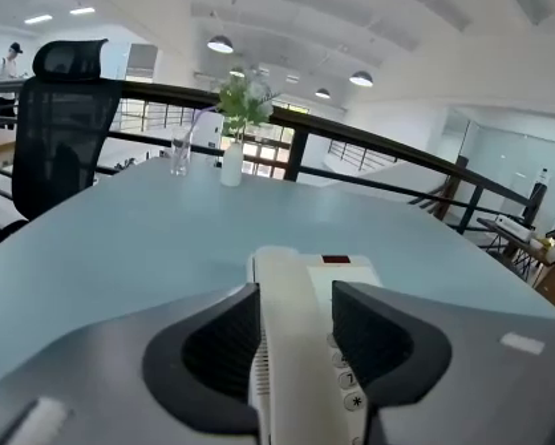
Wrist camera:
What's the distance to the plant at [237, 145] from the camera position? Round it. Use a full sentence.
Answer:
The plant at [237, 145] appears at a camera distance of 0.5 m.
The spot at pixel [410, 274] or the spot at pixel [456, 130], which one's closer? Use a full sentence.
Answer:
Measured from the camera, the closer of the spot at pixel [456, 130] and the spot at pixel [410, 274] is the spot at pixel [410, 274].
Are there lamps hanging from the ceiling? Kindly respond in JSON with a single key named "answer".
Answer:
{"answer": "yes"}
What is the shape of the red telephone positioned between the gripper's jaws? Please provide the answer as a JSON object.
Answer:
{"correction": "The telephone between the jaws is not red; it is off-white.", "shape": "long and roughly rectangular"}
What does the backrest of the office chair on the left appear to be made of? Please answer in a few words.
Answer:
Black mesh fabric
